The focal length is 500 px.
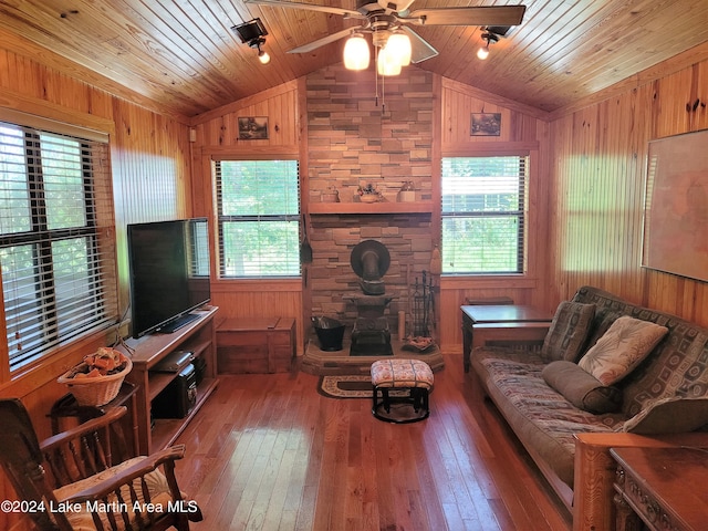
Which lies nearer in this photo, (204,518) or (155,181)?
(204,518)

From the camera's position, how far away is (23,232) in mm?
2480

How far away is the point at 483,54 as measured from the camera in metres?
3.63

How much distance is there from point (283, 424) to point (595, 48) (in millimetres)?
3251

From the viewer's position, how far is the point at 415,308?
17.2 ft

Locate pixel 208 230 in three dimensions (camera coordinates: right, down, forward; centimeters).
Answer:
(-145, -35, 503)

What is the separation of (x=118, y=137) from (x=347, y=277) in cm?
252

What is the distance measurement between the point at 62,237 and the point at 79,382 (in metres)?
0.86

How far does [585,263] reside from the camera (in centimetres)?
418

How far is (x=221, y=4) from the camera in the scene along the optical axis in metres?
2.86

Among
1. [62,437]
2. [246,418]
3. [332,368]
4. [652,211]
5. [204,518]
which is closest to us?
[62,437]

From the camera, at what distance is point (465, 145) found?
504cm

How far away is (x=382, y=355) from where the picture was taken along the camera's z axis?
15.4ft

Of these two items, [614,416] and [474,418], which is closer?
[614,416]

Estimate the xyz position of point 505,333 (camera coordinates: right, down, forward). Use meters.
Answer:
(1.22, 0.55, 4.08)

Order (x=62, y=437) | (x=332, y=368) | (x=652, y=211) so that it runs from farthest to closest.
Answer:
(x=332, y=368), (x=652, y=211), (x=62, y=437)

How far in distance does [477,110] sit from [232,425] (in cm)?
368

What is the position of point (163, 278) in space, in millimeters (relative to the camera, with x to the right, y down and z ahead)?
(-1351, 90, 3570)

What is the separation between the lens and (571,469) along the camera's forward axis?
229 cm

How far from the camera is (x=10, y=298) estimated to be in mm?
2383

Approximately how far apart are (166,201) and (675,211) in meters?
3.78

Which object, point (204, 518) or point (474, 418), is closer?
point (204, 518)

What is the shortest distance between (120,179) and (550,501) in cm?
332
